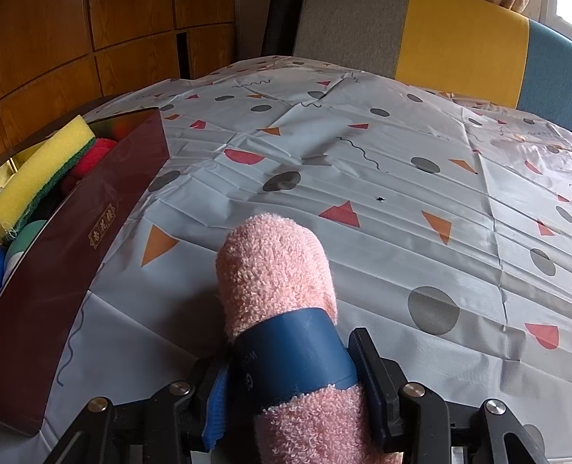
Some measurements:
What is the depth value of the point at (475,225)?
Somewhere near 7.4 inches.
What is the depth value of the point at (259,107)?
Somewhere near 14.2 inches.
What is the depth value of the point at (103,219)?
Somewhere near 6.3 inches.
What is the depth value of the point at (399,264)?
Somewhere near 6.1 inches.
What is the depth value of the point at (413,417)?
Somewhere near 2.4 inches.
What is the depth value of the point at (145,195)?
Somewhere near 8.4 inches.
